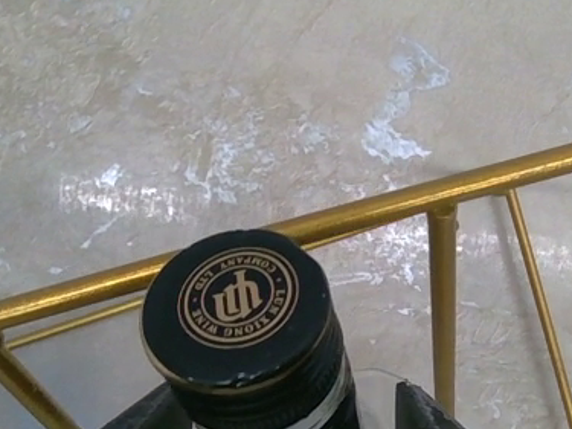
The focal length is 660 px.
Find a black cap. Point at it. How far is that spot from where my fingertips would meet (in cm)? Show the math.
Where the fingertips would meet: at (291, 393), depth ≈ 14.8 cm
Black cap: at (243, 341), depth ≈ 9.1 cm
Forward = object depth − fingertip depth = 9.1 − 14.8 = -5.7 cm
Right of the fingertips ≈ -0.4 cm
Down from the fingertips ≈ -1.6 cm
Distance = √(forward² + right² + down²) = √((-5.7)² + (-0.4)² + (-1.6)²) = 5.9 cm
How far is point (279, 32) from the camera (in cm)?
30.9
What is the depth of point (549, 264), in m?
0.328
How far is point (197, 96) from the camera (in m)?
0.308
